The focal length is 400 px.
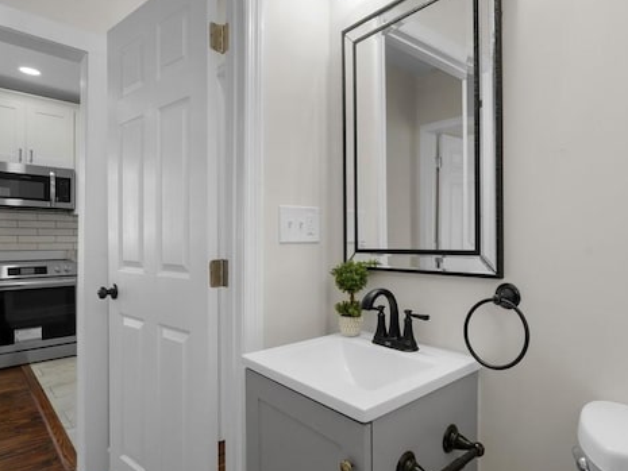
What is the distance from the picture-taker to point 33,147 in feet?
12.6

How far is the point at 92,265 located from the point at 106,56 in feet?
3.38

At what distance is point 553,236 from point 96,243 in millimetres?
1972

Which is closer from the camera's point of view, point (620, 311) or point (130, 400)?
point (620, 311)

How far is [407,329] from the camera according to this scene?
1.13m

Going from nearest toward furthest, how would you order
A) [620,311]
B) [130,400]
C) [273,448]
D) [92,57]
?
[620,311] → [273,448] → [130,400] → [92,57]

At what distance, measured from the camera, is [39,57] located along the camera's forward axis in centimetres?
324

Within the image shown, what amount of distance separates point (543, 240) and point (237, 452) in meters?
1.12

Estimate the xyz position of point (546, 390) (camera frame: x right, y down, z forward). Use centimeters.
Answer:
(55, 37, 89)

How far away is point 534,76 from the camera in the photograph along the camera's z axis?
2.99ft

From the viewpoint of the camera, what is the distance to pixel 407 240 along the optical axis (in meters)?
1.22

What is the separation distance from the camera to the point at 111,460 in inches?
72.2

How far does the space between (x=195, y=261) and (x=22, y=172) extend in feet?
10.5

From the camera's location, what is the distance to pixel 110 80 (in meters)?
1.89

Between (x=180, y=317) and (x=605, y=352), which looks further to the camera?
(x=180, y=317)

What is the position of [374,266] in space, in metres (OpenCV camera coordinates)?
(0.21, 0.10, 1.31)

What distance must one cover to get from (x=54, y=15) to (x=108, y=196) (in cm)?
89

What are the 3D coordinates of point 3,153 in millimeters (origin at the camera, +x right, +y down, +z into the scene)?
(-2630, -705, 3725)

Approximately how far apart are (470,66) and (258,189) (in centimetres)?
72

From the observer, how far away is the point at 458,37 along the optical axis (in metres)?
1.06

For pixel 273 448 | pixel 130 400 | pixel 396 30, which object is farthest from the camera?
pixel 130 400

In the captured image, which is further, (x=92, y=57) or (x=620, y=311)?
(x=92, y=57)

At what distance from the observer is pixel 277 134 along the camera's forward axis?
134 cm
